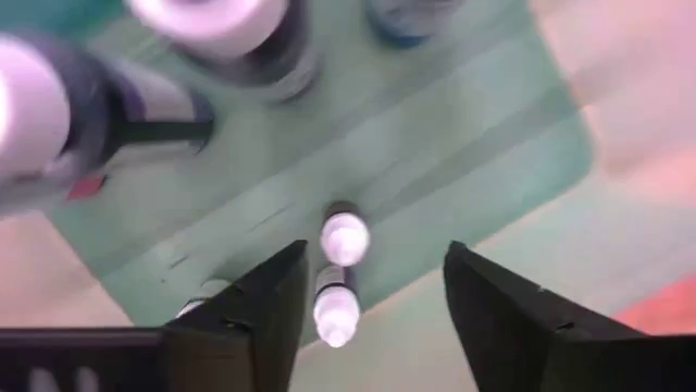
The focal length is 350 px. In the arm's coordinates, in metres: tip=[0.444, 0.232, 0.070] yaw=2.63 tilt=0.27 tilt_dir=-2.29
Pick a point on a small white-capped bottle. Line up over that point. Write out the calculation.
Small white-capped bottle: at (344, 230)
Where the gripper would land: (366, 228)
Gap right in the image ≈ -0.011 m
Gap up in the image ≈ 0.005 m
Image right, in the arm's axes = (cos(yaw), sin(yaw)) = (cos(2.63), sin(2.63)) = (-0.872, 0.490)
Image up, in the arm's axes = (-sin(yaw), cos(yaw)) = (-0.490, -0.872)
Move = gap right · image right + gap up · image up = -0.011 · (-0.872, 0.490) + 0.005 · (-0.490, -0.872) = (0.007, -0.010) m
Goal = tip + move = (0.444, 0.232) + (0.007, -0.010) = (0.451, 0.222) m
Length of the move = √(0.007² + (-0.010)²) = 0.012 m
Lined up already (within 0.02 m)? 0.012 < 0.02, so yes
